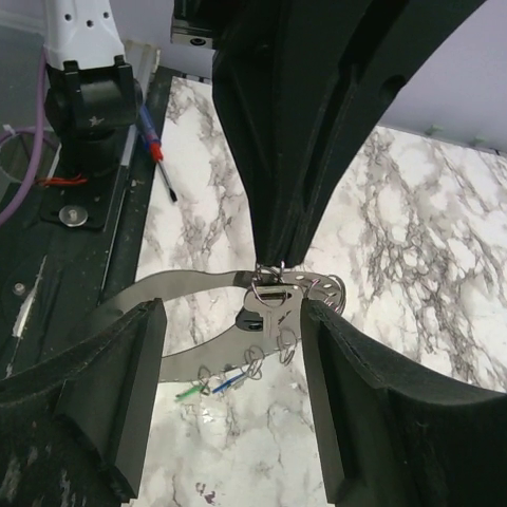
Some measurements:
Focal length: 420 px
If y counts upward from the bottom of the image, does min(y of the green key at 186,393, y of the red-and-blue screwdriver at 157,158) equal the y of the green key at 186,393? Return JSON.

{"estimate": "yes"}

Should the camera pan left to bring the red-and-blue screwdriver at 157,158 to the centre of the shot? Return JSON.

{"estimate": "yes"}

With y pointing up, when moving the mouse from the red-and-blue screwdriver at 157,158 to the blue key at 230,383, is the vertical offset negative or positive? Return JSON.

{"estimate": "negative"}

